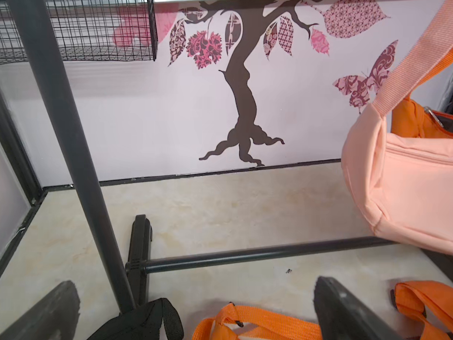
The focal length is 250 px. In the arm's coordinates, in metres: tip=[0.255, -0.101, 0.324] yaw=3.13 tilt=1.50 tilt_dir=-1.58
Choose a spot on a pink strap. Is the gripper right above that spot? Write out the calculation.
Pink strap: at (447, 28)
Spot straight below the gripper: below the image
Offset right in the image ≈ 0.212 m
Offset up in the image ≈ 0.167 m
Image right, in the arm's axes = (cos(yaw), sin(yaw)) = (cos(3.13), sin(3.13)) = (-1.000, 0.012)
Image up, in the arm's axes = (-sin(yaw), cos(yaw)) = (-0.012, -1.000)
Move = offset right × image right + offset up × image up = 0.212 × (-1.000, 0.012) + 0.167 × (-0.012, -1.000) = (-0.214, -0.164) m
Target = tip + move = (0.255, -0.101) + (-0.214, -0.164) = (0.041, -0.265) m
Distance to move = √((-0.214)² + (-0.164)²) = 0.270 m
Lined up (within 0.02 m)? 0.270 ≥ 0.02, so no
